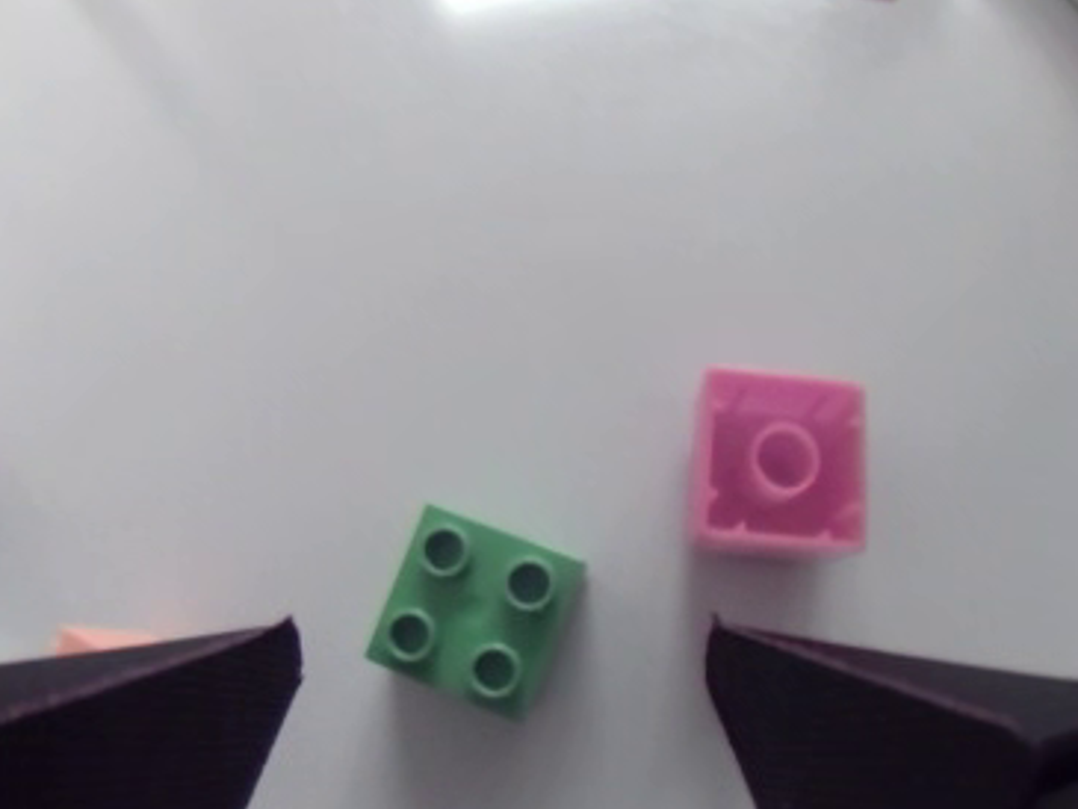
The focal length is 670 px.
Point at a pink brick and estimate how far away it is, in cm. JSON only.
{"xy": [781, 462], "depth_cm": 11.6}
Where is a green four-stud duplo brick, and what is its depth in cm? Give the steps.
Pixel: (476, 609)
Edge pixels: (397, 578), (555, 644)
Size in the image = sqrt((555 - 397)^2 + (644 - 578)^2) = 171 px
Physical size ≈ 3.0 cm
Depth = focal length * physical size / size in the image = 670 * 3.0 / 171 = 11.8 cm
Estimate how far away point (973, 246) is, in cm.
14.0
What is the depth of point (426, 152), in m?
0.167
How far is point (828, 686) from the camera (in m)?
0.067
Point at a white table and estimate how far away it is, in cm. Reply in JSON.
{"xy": [474, 222], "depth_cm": 15.9}
